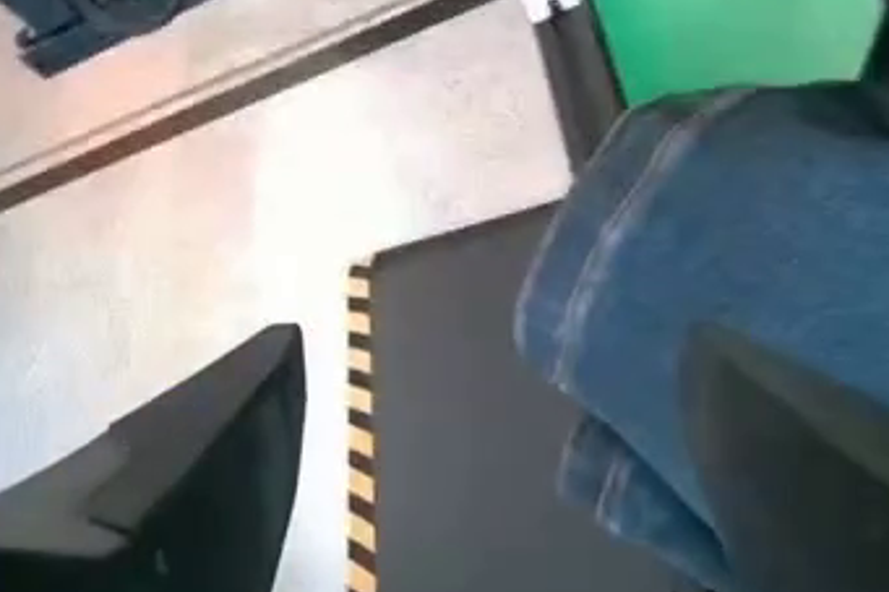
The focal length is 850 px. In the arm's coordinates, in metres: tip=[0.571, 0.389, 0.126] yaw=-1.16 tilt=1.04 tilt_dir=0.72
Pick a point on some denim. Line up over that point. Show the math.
Denim: pixel (830, 194)
Going straight down, the gripper lands at: (709, 567)
Gap right in the image ≈ 0.048 m
Gap up in the image ≈ 0.057 m
Image right, in the arm's axes = (cos(yaw), sin(yaw)) = (cos(-1.16), sin(-1.16)) = (0.399, -0.917)
Image up, in the arm's axes = (-sin(yaw), cos(yaw)) = (0.917, 0.399)
Move = gap right · image right + gap up · image up = 0.048 · (0.399, -0.917) + 0.057 · (0.917, 0.399) = (0.071, -0.021) m
Target = tip + move = (0.571, 0.389) + (0.071, -0.021) = (0.642, 0.368) m
Length of the move = √(0.071² + (-0.021)²) = 0.074 m
Lined up to begin with (within 0.02 m)? 0.074 ≥ 0.02, so no
